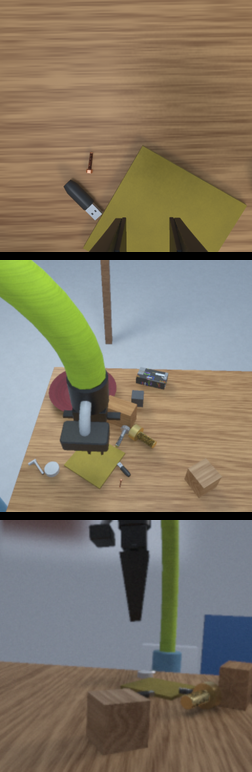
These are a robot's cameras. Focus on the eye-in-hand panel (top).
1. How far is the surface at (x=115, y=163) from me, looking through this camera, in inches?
9.8 in, roughly.
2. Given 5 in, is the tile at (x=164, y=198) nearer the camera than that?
no
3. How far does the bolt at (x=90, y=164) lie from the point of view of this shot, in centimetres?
I'd say 24.5 cm.
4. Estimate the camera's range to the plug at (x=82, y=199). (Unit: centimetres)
The plug at (x=82, y=199) sits about 24.0 cm away.
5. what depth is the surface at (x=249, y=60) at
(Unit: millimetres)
Around 235 mm.
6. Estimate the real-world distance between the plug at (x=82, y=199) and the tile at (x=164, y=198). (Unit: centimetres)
Around 6.7 cm, point to point.
